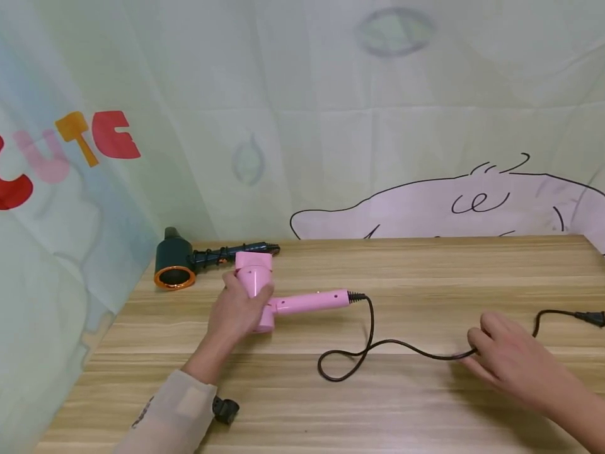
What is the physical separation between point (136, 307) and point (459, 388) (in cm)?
59.6

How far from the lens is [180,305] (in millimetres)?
614

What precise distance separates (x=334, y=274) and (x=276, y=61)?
44.6 centimetres

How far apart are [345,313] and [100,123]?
0.574 meters

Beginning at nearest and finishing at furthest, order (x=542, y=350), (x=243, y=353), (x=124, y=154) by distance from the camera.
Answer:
(x=542, y=350) → (x=243, y=353) → (x=124, y=154)

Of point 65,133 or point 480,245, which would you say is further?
point 480,245

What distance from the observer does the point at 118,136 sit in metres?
0.571

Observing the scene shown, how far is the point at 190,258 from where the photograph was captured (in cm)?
64.3

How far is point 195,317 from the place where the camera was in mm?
591

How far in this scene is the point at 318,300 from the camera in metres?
0.508

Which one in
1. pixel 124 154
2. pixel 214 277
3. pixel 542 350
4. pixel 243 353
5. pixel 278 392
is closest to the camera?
pixel 542 350

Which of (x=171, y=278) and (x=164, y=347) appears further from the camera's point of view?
(x=171, y=278)

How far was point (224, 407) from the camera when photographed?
1.370ft

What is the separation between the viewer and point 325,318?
57.3 cm

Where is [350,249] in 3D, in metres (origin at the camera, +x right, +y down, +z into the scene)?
(0.111, 0.058, 0.704)

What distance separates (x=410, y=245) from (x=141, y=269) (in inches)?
23.63

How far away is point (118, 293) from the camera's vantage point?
0.610 m

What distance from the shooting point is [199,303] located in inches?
24.26

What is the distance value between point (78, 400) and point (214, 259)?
321 millimetres

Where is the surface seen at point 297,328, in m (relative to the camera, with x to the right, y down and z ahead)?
(-0.008, 0.204, 0.559)

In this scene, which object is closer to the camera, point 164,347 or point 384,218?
point 164,347

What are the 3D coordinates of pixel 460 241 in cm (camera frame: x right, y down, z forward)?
(36.9, 3.8, 70.5)

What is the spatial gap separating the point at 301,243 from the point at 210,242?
0.220 m
